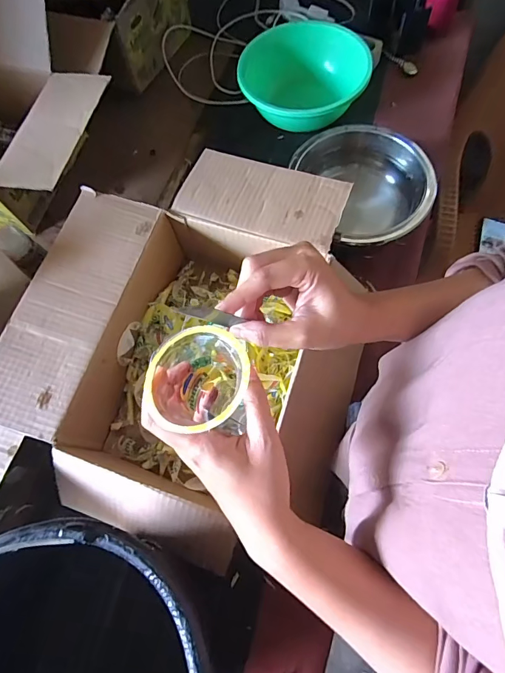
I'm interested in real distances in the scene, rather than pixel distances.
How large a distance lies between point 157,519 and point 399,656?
11.38 inches

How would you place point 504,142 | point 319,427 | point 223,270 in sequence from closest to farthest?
point 319,427, point 223,270, point 504,142

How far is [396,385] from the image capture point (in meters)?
0.326

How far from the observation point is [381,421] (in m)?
0.331

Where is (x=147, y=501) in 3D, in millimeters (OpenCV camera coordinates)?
(-119, 187, 452)

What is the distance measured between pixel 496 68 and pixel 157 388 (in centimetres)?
117.9

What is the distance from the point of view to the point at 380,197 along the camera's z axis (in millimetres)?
686

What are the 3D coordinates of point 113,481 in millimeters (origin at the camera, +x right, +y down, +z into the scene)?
(-157, 164, 452)

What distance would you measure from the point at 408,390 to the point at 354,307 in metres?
0.077

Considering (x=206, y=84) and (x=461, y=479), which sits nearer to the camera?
(x=461, y=479)

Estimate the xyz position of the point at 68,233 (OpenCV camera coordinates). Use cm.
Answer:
(-24.9, -14.0, 54.1)

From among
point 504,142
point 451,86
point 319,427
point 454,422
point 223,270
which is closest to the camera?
point 454,422

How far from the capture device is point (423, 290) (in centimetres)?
34.2

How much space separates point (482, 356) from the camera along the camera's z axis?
241mm

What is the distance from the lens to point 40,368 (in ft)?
1.584

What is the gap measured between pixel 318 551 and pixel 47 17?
2.796 feet

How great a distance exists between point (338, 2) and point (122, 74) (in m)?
0.492

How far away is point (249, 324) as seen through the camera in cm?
27.8

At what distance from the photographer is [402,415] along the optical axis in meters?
0.304

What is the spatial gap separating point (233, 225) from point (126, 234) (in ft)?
0.478

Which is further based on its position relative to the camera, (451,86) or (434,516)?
(451,86)

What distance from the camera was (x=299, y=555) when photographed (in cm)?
26.0

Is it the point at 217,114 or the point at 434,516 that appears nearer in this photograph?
the point at 434,516
